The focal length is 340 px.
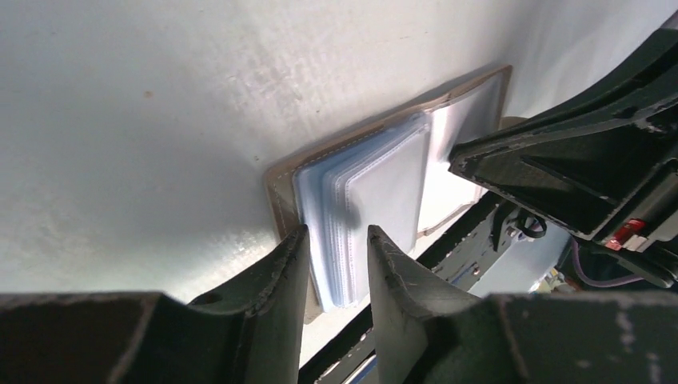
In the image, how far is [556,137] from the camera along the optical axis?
17.2 centimetres

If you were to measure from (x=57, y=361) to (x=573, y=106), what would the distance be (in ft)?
0.73

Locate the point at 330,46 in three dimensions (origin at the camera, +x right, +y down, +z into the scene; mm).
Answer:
(-4, -50, 118)

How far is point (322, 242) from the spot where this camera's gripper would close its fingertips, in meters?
0.01

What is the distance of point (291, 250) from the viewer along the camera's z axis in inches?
4.34

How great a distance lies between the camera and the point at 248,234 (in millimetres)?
138

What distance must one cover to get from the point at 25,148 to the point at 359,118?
107mm

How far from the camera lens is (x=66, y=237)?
0.10 m

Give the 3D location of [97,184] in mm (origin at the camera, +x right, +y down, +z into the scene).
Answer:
(-67, -2, 93)

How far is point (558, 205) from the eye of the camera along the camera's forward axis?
0.19 m

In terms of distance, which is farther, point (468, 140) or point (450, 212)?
point (450, 212)

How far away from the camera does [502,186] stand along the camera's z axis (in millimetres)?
194

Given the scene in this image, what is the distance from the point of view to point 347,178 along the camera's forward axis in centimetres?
13.6

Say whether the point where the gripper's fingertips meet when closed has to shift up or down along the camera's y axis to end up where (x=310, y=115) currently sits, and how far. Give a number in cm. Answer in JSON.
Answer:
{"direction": "up", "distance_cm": 4.7}

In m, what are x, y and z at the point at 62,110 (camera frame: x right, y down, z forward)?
(-0.066, -0.020, 0.080)

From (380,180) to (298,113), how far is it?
0.05 meters

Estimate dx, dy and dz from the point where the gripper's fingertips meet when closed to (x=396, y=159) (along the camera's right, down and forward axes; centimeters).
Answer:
(2.7, -3.3, 0.5)

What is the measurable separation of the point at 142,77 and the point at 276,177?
5.6 centimetres

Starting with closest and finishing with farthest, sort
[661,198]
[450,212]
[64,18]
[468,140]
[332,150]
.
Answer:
[64,18] < [332,150] < [661,198] < [468,140] < [450,212]

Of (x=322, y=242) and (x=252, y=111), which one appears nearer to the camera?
(x=252, y=111)

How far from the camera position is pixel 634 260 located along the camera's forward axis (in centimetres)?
29.3

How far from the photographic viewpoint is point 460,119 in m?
0.19

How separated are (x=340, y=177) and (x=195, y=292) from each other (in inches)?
2.90

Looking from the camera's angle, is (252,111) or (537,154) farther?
(537,154)

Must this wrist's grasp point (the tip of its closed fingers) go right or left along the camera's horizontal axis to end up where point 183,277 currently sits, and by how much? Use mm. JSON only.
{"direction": "left", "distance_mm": 57}

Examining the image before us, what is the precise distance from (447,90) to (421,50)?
34 millimetres

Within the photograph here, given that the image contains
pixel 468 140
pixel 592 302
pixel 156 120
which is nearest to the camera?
pixel 592 302
